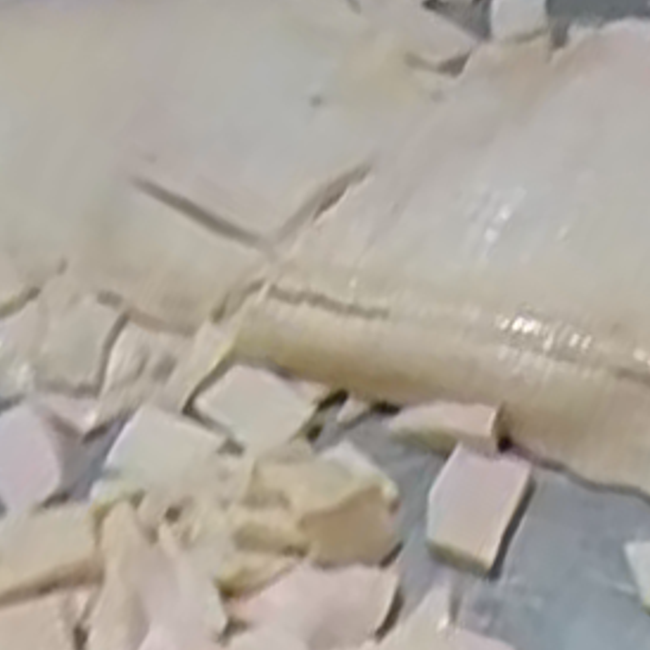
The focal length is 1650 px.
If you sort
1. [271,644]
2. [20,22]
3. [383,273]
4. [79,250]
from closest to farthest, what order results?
[271,644], [383,273], [79,250], [20,22]

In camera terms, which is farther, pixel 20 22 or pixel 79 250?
pixel 20 22

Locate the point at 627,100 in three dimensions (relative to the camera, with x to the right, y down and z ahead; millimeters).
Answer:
(121, -89, 653)

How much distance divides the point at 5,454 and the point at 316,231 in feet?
0.486

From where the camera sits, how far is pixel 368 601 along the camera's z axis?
1.900ft

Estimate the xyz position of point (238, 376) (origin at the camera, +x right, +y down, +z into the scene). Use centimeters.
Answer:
(-3.4, 2.0, 65.7)

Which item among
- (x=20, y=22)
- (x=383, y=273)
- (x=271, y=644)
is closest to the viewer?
(x=271, y=644)

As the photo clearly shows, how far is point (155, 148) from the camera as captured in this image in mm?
730

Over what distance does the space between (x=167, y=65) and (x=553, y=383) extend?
265mm

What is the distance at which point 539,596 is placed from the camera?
0.586 meters

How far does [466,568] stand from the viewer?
0.593 metres

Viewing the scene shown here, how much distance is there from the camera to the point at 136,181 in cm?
71.8

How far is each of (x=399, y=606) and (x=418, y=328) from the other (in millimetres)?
107

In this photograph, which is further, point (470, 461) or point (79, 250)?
point (79, 250)

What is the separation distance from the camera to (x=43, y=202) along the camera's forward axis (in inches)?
29.21

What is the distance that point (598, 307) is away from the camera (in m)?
0.618

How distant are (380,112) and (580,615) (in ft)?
0.771

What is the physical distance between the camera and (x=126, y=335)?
0.682 metres

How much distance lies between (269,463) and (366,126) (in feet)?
0.543

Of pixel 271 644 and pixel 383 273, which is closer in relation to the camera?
pixel 271 644

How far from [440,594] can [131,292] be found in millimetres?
193

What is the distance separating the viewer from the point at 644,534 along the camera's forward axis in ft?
1.976

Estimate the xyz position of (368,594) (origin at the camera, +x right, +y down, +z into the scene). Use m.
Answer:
(0.015, 0.092, 0.580)
